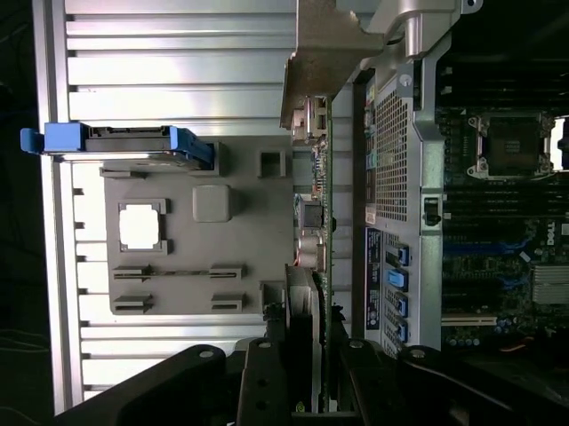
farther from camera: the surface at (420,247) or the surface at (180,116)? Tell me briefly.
The surface at (180,116) is further away.
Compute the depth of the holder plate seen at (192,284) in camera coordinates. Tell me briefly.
I'd estimate 16.2 in.
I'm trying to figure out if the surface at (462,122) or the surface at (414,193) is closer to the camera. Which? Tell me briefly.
The surface at (414,193) is in front.
